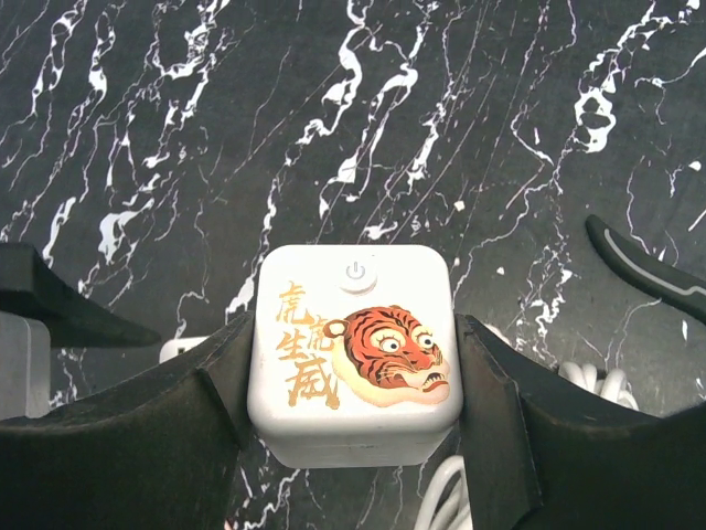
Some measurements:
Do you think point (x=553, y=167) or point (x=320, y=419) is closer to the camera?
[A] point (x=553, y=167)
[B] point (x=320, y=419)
B
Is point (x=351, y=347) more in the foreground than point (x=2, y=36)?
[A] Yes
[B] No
A
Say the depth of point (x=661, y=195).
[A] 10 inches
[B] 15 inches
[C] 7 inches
A
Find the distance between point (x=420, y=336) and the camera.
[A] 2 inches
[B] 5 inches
B
